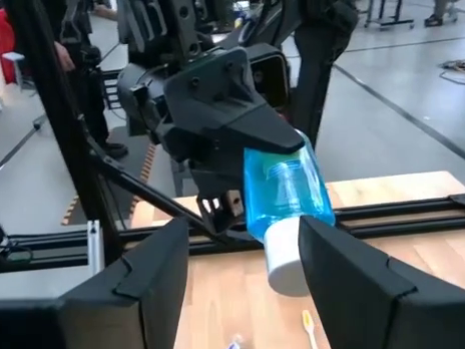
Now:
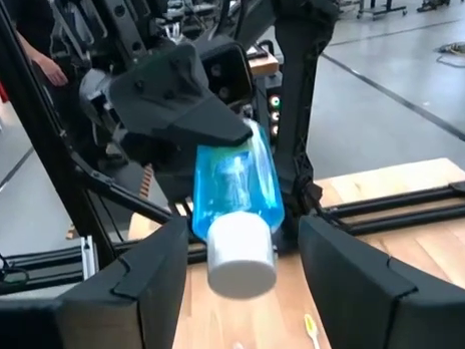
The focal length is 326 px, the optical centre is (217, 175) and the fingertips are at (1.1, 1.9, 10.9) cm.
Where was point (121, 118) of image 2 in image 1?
[172, 114]
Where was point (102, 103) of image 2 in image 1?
[146, 97]
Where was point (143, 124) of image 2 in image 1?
[194, 122]
